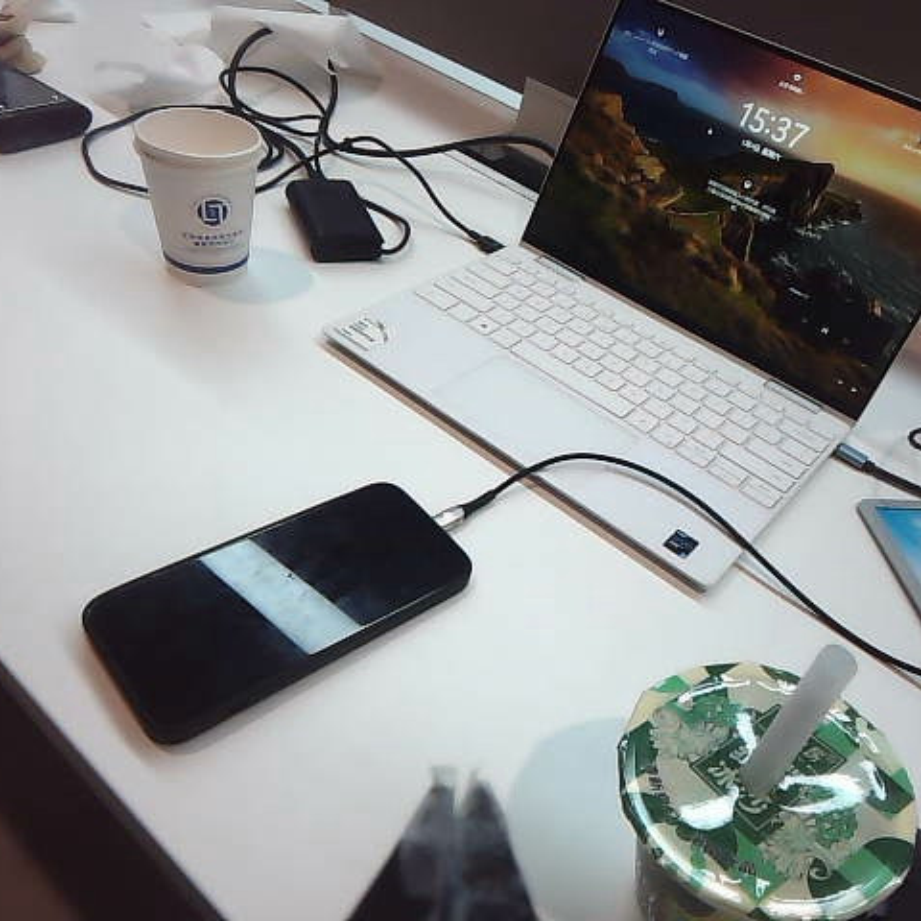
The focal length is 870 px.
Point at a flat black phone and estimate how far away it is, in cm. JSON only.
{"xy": [279, 605], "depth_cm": 39.5}
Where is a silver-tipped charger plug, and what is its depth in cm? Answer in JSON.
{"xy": [451, 511], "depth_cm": 46.5}
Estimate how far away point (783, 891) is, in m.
0.244
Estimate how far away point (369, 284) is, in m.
0.628
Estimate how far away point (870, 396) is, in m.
0.587
